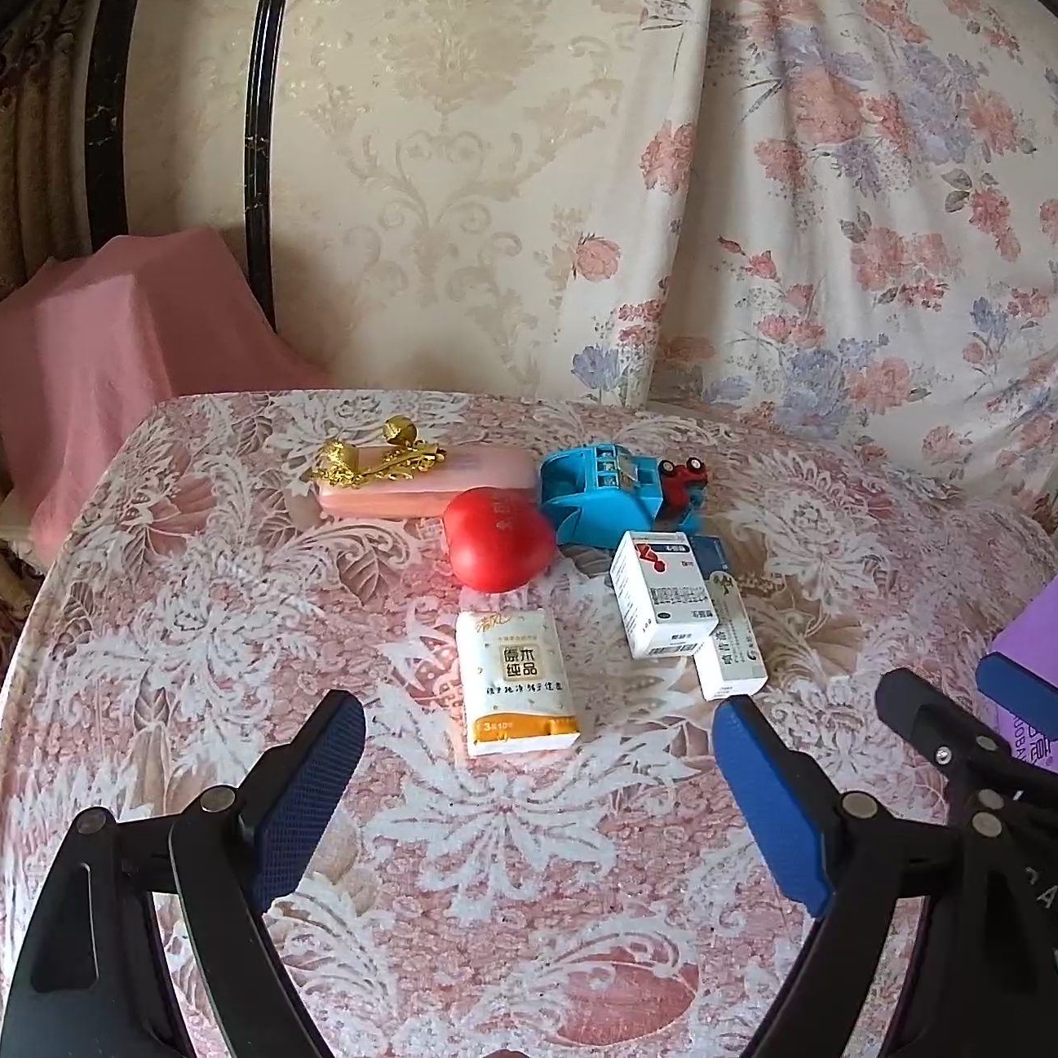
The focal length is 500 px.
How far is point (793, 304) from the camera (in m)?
0.555
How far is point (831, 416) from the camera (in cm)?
68.9
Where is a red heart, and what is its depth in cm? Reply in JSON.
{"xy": [498, 538], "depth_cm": 27.1}
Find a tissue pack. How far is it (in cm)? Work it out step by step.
Position in the image: (517, 681)
Endpoints: (462, 685), (566, 676)
Size in the image = √((566 - 462)² + (685 - 676)²) = 104 px
Real size ≈ 5.1 cm
Distance from the camera = focal length · real size / size in the image = 500 · 5.1 / 104 = 24.5 cm
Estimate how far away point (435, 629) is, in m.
0.282
